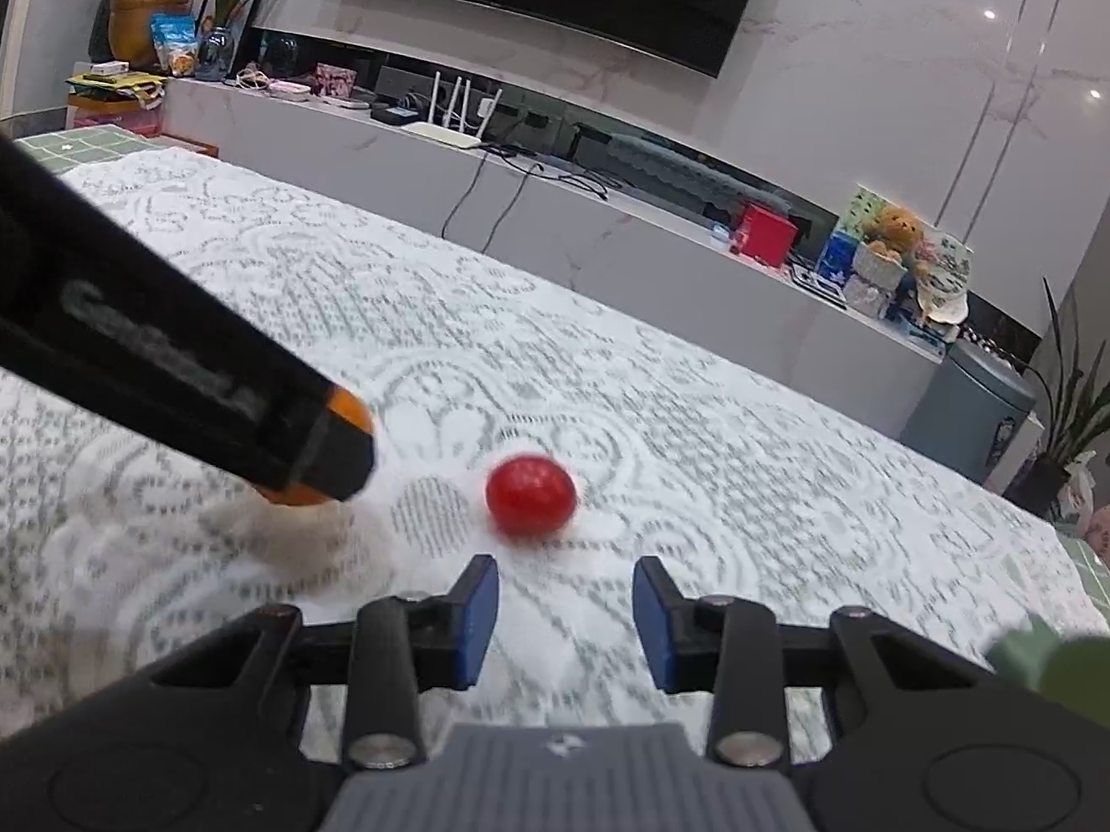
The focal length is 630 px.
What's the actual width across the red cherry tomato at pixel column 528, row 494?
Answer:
0.03 m
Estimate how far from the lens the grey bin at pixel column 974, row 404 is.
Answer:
1.17 m
